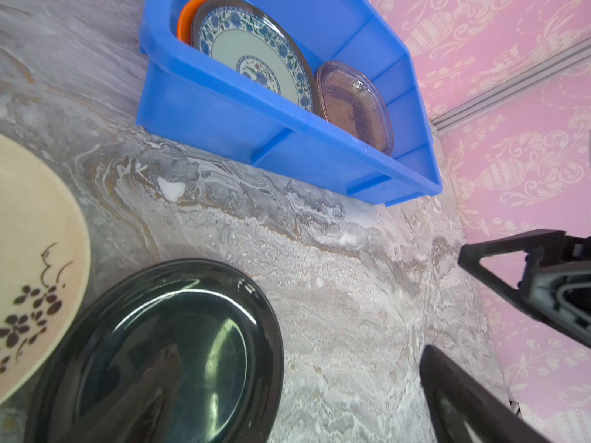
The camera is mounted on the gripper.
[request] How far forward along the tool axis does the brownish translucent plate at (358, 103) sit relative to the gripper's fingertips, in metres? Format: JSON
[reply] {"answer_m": 0.372}
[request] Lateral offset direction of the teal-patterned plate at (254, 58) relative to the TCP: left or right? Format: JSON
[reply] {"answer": "left"}
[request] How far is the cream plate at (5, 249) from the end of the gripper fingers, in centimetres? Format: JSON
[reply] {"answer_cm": 17.0}
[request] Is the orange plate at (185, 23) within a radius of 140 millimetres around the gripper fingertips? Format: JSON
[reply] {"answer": false}
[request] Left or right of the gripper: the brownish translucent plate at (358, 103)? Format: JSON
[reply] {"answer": "right"}
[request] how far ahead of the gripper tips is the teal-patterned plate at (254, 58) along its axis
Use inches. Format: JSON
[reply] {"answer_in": 9.9}
